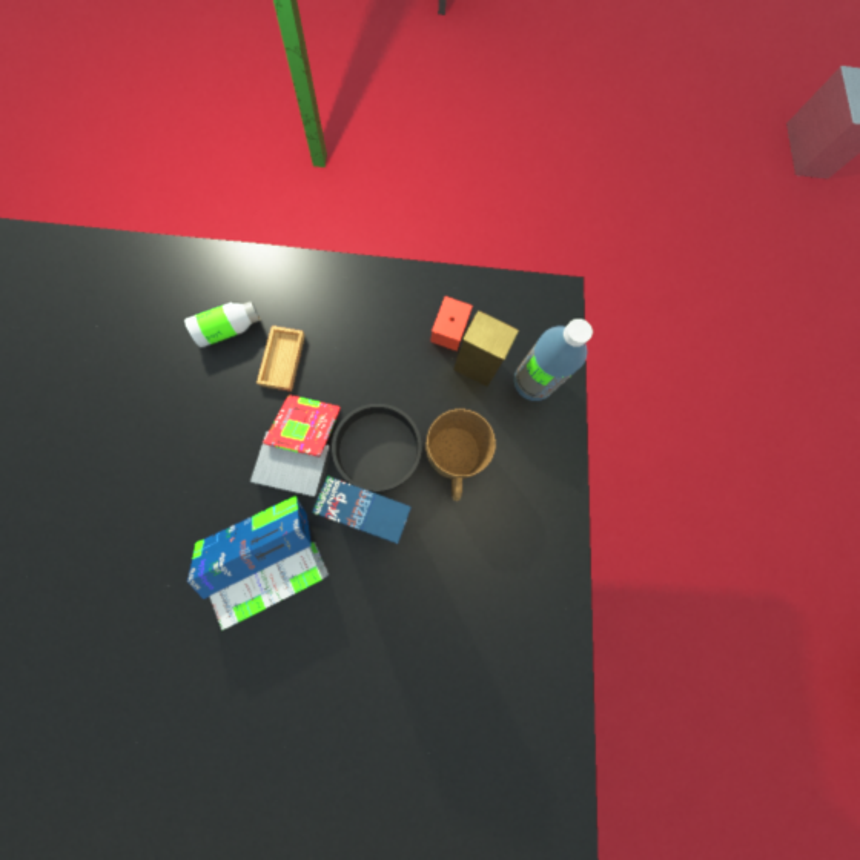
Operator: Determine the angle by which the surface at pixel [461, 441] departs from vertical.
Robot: Roughly 89 degrees.
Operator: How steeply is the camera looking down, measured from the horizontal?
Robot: Roughly 76 degrees.
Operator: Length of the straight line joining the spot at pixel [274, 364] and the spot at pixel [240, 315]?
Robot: Roughly 8.5 cm.
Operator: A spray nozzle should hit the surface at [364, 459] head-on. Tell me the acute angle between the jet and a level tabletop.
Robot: Roughly 90 degrees.
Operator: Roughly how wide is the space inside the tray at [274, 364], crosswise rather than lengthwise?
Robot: Roughly 4.0 cm.
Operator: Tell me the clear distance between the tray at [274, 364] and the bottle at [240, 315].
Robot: Roughly 2.0 cm.
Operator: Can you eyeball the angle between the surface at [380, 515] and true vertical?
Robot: Roughly 90 degrees.
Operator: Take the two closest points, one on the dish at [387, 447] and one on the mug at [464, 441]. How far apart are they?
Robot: Roughly 0.7 cm.
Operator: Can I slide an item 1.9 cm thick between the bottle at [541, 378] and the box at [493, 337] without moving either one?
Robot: Yes.
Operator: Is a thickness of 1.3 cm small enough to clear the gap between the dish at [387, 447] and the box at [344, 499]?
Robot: No.
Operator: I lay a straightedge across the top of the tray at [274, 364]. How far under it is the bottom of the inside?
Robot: Roughly 1.1 cm.
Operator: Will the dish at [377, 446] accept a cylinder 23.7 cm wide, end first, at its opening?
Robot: No.
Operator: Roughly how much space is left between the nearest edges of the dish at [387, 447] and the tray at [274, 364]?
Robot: Roughly 10.2 cm.
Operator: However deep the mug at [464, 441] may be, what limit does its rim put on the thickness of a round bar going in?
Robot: Roughly 9.0 cm.
